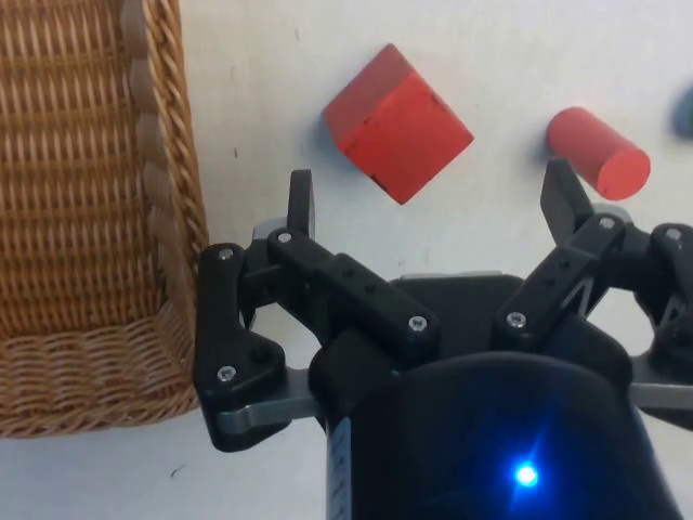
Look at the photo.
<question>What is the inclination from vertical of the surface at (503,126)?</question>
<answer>90 degrees</answer>
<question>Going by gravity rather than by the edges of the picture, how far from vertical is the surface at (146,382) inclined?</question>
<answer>19 degrees</answer>
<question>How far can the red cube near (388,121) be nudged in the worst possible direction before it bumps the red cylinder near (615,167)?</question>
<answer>65 mm</answer>
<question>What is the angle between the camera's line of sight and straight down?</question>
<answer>33 degrees</answer>
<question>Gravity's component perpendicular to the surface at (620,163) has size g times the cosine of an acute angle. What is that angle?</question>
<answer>5 degrees</answer>
